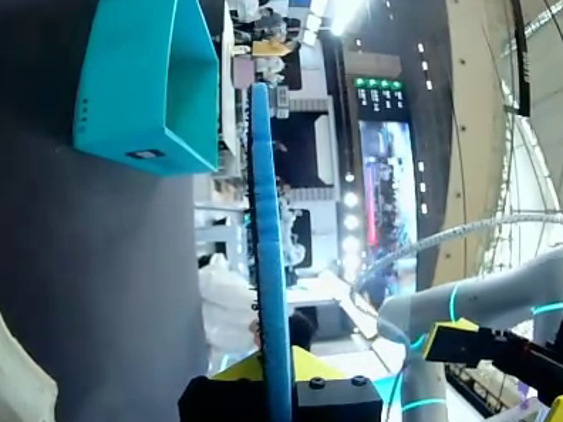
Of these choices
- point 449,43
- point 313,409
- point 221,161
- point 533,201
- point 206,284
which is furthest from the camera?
point 449,43

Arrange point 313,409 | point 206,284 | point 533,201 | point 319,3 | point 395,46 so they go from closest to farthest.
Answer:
point 313,409 < point 206,284 < point 533,201 < point 319,3 < point 395,46

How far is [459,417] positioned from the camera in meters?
2.47

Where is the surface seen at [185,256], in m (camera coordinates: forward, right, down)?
(0.841, -0.281, 0.130)

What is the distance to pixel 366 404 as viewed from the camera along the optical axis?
67 mm

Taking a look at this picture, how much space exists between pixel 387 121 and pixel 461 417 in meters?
6.17

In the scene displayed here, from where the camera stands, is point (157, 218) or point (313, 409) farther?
point (157, 218)

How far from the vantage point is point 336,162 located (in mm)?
6703

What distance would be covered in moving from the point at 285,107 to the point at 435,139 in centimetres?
340.0

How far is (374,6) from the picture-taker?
6.14m

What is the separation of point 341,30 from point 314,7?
108.3 cm

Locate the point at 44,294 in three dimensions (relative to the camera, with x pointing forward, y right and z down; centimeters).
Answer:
(25.1, -26.8, 8.8)

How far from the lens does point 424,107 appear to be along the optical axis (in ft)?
19.80

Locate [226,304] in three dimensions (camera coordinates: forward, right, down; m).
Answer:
(1.359, -0.261, 0.442)

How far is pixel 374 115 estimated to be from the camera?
6635mm

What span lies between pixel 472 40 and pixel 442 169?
2.97 metres

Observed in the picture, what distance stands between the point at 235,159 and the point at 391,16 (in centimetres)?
671.6

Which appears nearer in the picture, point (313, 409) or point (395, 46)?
point (313, 409)

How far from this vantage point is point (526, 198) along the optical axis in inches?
170.83

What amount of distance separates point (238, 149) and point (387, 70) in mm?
5819

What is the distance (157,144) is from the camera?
38.1cm

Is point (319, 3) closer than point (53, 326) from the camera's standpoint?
No

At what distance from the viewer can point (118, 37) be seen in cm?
32.3
